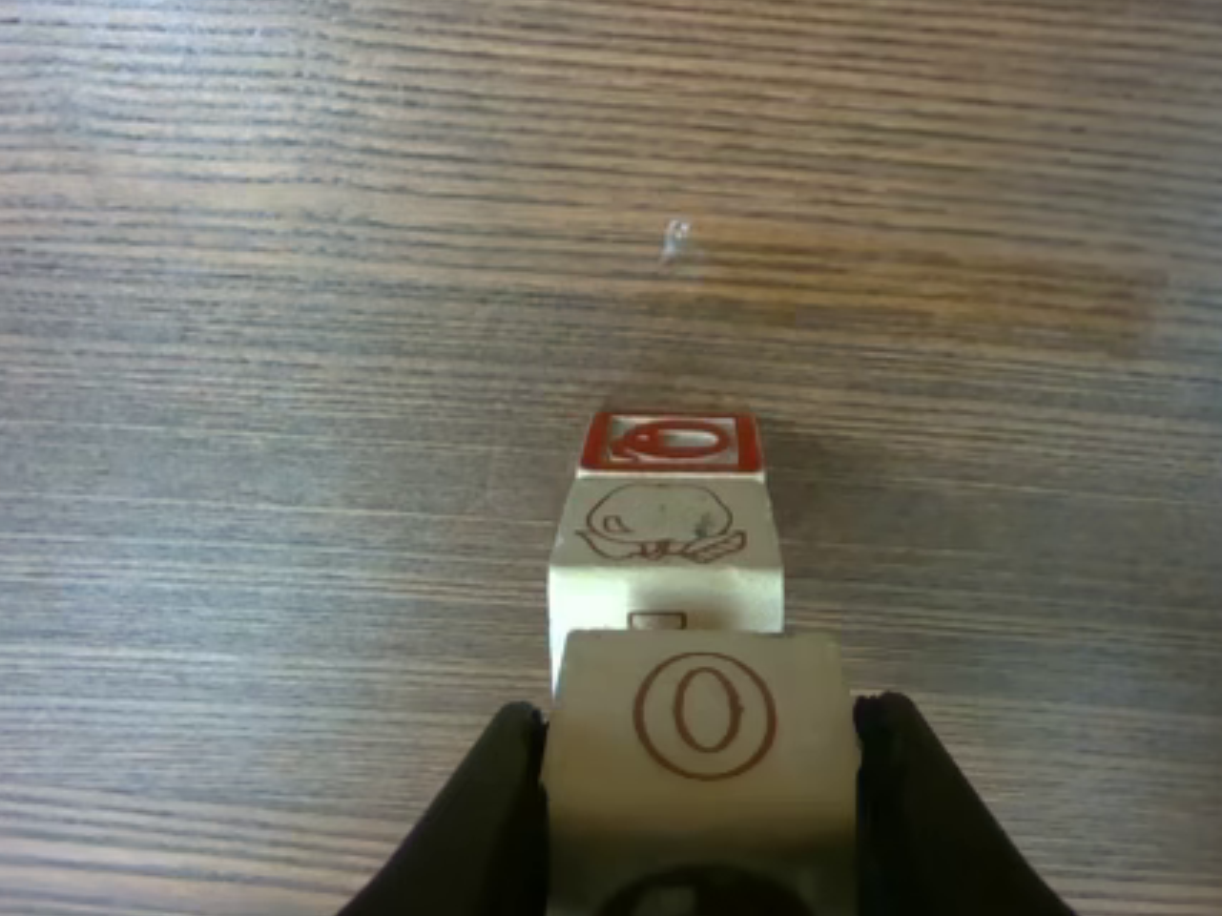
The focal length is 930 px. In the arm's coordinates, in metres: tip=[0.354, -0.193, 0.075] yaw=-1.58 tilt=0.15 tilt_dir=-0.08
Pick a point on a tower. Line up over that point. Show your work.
Tower: pixel (671, 522)
Where the gripper would land: (699, 754)
Error right in the image ~ -0.004 m
Error up in the image ~ 0.009 m
Image right, in the arm's axes = (cos(yaw), sin(yaw)) = (cos(-1.58), sin(-1.58)) = (-0.009, -1.000)
Image up, in the arm's axes = (-sin(yaw), cos(yaw)) = (1.000, -0.009)
Move = error right * image right + error up * image up = -0.004 * (-0.009, -1.000) + 0.009 * (1.000, -0.009) = (0.009, 0.004) m
Target = tip + move = (0.354, -0.193) + (0.009, 0.004) = (0.363, -0.189) m
Length of the move = sqrt(0.009**2 + 0.004**2) = 0.010 m
Lined up before moving (within 0.02 m)? 0.010 < 0.02, so yes
